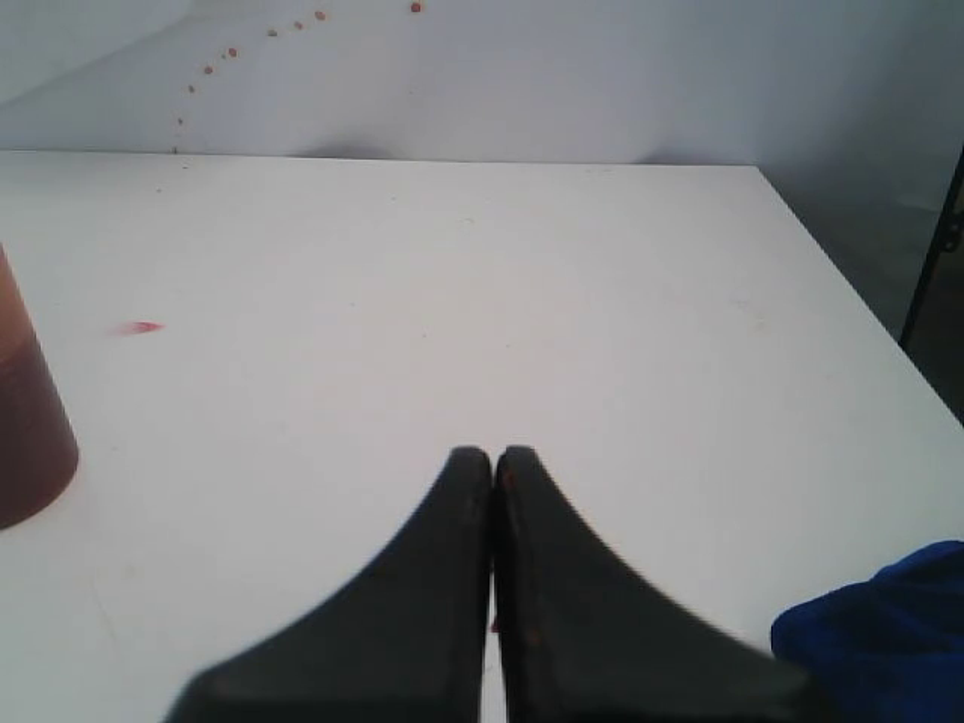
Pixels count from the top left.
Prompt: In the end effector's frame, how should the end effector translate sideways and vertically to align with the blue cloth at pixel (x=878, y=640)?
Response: Right by 15.4 cm; down by 14.1 cm.

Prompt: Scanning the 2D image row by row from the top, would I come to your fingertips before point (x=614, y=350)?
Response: No.

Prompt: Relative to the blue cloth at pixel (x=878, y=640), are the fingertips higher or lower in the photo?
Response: Higher.

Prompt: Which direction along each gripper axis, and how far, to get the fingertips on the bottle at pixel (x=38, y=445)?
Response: Left by 20.6 cm; down by 9.9 cm; forward by 21.2 cm.

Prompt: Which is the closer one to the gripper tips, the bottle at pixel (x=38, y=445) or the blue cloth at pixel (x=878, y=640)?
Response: The blue cloth.

